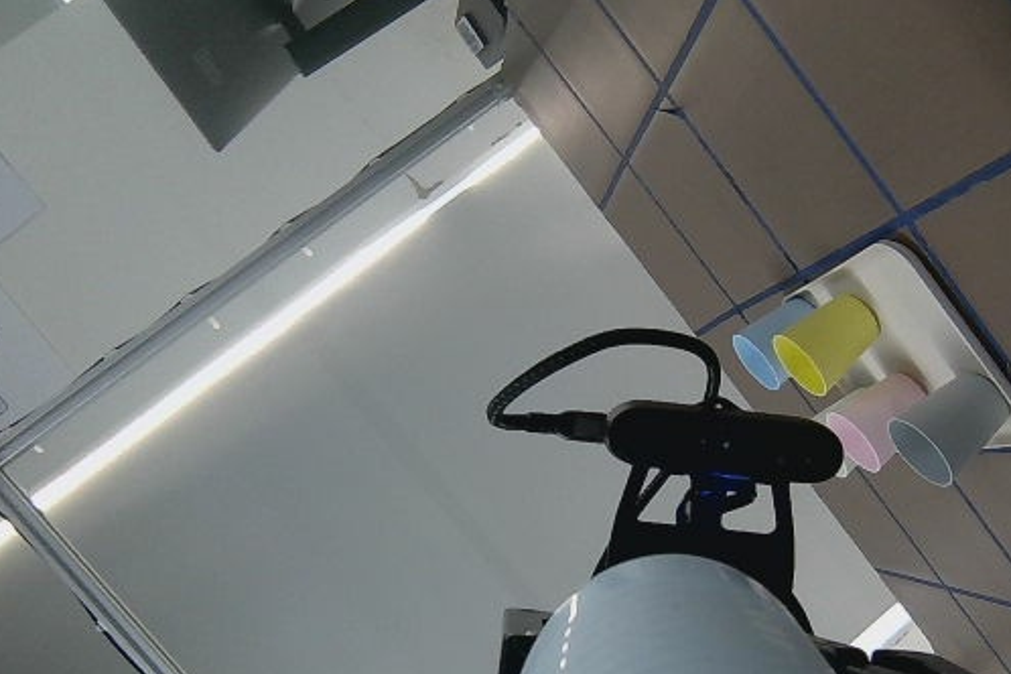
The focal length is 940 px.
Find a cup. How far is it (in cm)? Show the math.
Location: (957, 419)
Endpoints: (908, 464), (990, 382)
Span in pixels = √((990 − 908)² + (464 − 382)²) = 116 px
Real span ≈ 10.4 cm
Distance from the camera = focal length × real span / span in pixels = 940 × 10.4 / 116 = 84.3 cm
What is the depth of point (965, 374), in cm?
84.0
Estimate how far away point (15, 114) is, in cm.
226.6
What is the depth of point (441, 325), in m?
2.44
